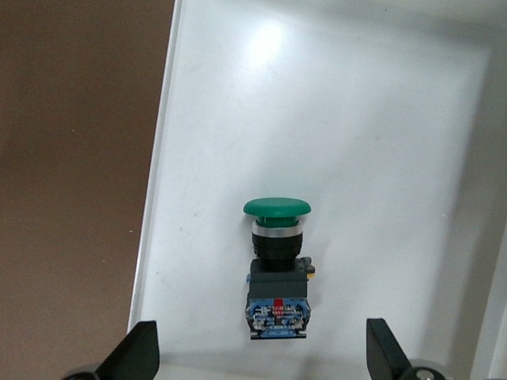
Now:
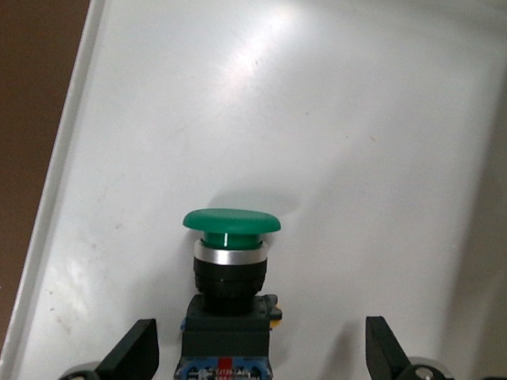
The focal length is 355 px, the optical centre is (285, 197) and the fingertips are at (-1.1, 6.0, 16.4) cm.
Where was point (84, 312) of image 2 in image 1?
[178, 274]
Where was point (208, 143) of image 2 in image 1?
[255, 150]
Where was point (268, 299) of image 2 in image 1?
[304, 260]
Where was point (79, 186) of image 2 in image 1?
[167, 188]
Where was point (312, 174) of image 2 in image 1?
[332, 167]
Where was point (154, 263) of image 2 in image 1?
[223, 237]
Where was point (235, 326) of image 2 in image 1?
[283, 278]
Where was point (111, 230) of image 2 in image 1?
[192, 217]
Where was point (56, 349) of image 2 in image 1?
[162, 298]
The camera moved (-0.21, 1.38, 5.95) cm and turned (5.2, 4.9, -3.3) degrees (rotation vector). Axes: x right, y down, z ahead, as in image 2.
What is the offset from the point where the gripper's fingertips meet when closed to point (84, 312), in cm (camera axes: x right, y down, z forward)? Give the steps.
In image 1: (178, 274)
Lens distortion: small
Corrected for the turn = (178, 274) rotated by (-5.2, -4.9, 3.3) degrees = (135, 304)
Parallax in x = 135 − 84 = 51 px
Pixels from centre = 135 − 285 = -150 px
Depth = (focal length × move right − pixels from centre × move ahead) ÷ parallax = (355 × (-0.21) − (-150) × 5.95) ÷ 51 = (-74.55 − (-892.5)) ÷ 51 = 817.95 ÷ 51 = 16.0 cm
Right of the camera ≈ -9.2 cm
Down from the camera ≈ 5.3 cm
Offset = (right, down, depth) − fingertips = (-9.2, 5.3, 16.0) − (-1.1, 6.0, 16.4) = (-8.1, -0.7, -0.4) cm
Between the fingers? no
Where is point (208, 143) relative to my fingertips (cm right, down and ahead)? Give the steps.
In image 1: (255, 150)
Lens distortion: small
Corrected for the turn = (255, 150) rotated by (-5.2, -4.9, 3.3) degrees = (226, 180)
Parallax in y = 180 − 143 = 37 px
Pixels from centre = 180 − 197 = -17 px
Depth = (focal length × move down − pixels from centre × move ahead) ÷ parallax = (355 × 1.38 − (-17) × 5.95) ÷ 37 = (489.9 − (-101.15)) ÷ 37 = 591.05 ÷ 37 = 16.0 cm
Right of the camera = (x − centre x) × depth ÷ focal length = (208 − 285) × 16.0 ÷ 355 = -3.5 cm
Down from the camera = (y − centre y) × depth ÷ focal length = (143 − 197) × 16.0 ÷ 355 = -2.4 cm
Offset = (right, down, depth) − fingertips = (-3.5, -2.4, 16.0) − (-1.1, 6.0, 16.4) = (-2.4, -8.4, -0.4) cm
Between the fingers? no
